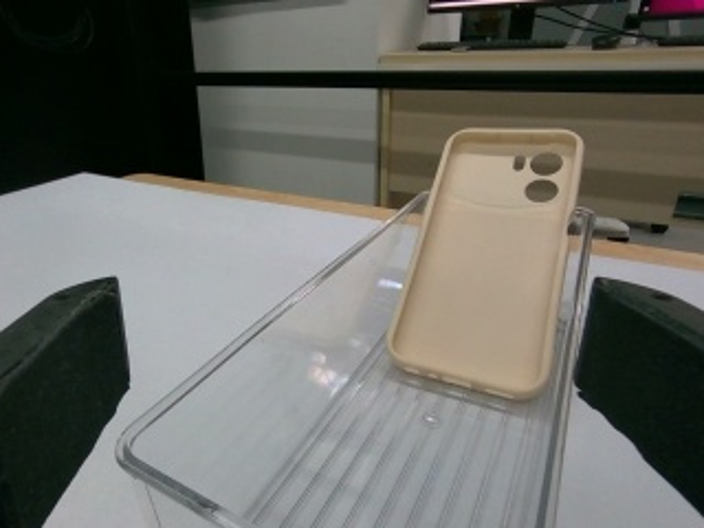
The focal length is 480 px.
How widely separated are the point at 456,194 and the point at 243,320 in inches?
6.23

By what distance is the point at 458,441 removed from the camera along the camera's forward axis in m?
0.216

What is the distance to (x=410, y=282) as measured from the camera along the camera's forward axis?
0.273 metres

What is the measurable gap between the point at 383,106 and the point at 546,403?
138.8 cm

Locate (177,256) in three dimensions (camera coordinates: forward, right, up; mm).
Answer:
(402, -152, 7)

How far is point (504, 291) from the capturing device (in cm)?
26.5

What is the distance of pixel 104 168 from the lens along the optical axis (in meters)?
1.468

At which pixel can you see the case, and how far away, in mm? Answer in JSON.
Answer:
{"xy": [485, 265], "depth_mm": 275}

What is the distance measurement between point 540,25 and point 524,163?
1.694 metres

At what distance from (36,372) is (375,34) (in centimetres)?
151.4

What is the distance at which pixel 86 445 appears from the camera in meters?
0.075

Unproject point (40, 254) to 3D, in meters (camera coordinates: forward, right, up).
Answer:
(0.403, -0.280, 0.009)

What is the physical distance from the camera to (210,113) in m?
1.802

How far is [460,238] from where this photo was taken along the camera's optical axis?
28.8 centimetres

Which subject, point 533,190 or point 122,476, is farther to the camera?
point 533,190

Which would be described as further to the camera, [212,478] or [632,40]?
[632,40]

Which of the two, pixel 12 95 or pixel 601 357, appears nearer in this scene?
pixel 601 357

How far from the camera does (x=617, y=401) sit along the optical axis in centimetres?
8.6
